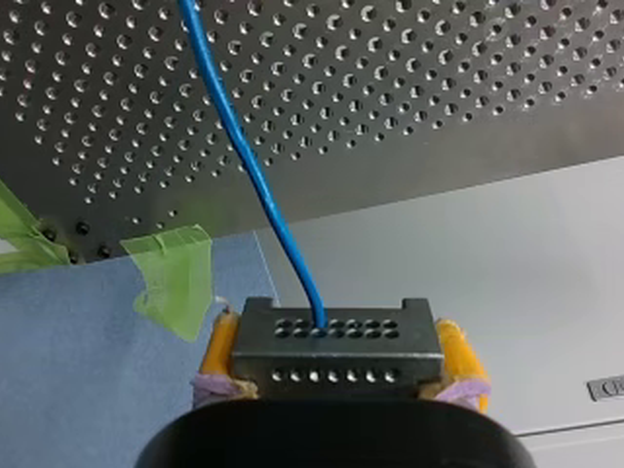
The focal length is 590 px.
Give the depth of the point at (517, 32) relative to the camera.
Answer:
That's 0.349 m.
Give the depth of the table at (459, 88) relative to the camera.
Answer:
That's 0.377 m.
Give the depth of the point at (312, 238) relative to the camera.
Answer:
That's 0.848 m.
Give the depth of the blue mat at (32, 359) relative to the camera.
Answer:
That's 0.659 m.
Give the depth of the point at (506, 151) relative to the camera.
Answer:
That's 0.418 m.
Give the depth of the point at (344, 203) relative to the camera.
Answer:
That's 0.457 m.
